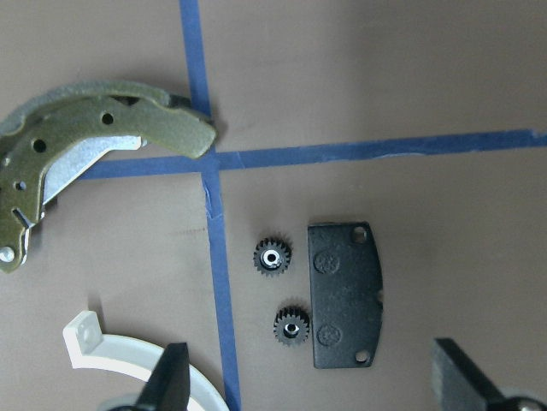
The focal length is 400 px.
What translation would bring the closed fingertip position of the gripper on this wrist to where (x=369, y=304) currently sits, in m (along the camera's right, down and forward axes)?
(0.041, -0.002, 0.067)

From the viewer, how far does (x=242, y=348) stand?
0.822 ft

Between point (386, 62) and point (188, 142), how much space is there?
0.367ft

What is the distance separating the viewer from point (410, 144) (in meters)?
0.216

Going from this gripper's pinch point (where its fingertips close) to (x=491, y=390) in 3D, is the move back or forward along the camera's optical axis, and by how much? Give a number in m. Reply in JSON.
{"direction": "back", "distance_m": 0.050}

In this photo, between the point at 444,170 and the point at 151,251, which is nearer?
the point at 444,170

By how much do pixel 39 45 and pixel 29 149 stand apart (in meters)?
0.058

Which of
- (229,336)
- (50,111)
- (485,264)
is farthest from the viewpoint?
(229,336)

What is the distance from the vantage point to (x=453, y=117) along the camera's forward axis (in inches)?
8.32

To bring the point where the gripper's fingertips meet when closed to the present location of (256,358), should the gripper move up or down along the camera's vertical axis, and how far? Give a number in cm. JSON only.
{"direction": "down", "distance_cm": 3.8}

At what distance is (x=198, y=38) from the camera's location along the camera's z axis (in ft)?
0.694

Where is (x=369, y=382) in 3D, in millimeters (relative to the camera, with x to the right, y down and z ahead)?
(59, 110, 250)

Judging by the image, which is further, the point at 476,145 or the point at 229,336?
the point at 229,336

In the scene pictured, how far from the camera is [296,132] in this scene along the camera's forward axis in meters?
0.219

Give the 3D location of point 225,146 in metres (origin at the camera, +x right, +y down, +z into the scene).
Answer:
(-0.028, -0.034, 0.223)

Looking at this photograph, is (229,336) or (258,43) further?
(229,336)

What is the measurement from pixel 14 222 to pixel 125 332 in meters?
0.093

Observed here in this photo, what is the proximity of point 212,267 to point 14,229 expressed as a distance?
0.115m

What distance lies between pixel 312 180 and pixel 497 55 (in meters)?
0.115

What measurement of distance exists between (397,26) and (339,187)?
8.8 cm

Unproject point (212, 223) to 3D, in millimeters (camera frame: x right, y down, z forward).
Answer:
(-37, 9, 234)

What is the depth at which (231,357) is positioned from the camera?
252 mm

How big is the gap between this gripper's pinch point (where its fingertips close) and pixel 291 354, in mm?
95

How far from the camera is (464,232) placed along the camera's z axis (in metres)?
0.224

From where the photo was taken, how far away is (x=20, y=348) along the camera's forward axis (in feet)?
0.858

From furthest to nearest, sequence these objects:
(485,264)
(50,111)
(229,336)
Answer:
(229,336), (485,264), (50,111)

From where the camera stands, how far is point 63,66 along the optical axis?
22.0 cm
